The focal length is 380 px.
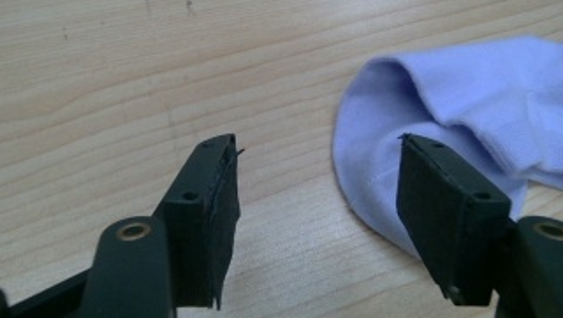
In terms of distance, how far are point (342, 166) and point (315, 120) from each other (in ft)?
0.082

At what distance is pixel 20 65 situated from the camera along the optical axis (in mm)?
177

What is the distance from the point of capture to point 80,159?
0.156 metres

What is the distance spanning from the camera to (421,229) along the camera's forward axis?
0.090 metres

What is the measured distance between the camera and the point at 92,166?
0.155 meters

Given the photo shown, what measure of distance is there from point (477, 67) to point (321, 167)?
0.276 feet

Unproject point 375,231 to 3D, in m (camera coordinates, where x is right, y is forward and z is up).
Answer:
(0.036, 0.146, -0.027)

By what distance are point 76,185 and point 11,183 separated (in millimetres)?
26

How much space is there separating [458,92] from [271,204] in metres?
0.089

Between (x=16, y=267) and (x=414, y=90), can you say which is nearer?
(x=16, y=267)

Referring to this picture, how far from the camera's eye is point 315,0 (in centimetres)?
20.2

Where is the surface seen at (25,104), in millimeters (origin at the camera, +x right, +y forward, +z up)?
(-114, 167, 24)

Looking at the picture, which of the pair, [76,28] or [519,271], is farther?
[76,28]

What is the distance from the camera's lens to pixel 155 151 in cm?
15.9

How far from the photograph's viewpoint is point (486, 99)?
0.154 m

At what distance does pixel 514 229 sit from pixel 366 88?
10.4cm

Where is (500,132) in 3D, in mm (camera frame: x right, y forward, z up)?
(78, 136, 9)

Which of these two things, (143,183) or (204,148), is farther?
(143,183)

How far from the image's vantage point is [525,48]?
17.5 cm

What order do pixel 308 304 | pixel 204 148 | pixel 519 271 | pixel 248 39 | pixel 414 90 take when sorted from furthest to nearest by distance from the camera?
pixel 248 39, pixel 414 90, pixel 308 304, pixel 204 148, pixel 519 271

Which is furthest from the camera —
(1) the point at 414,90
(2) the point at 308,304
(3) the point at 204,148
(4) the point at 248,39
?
(4) the point at 248,39

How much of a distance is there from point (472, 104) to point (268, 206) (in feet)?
0.294

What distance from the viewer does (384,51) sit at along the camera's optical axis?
0.612 feet
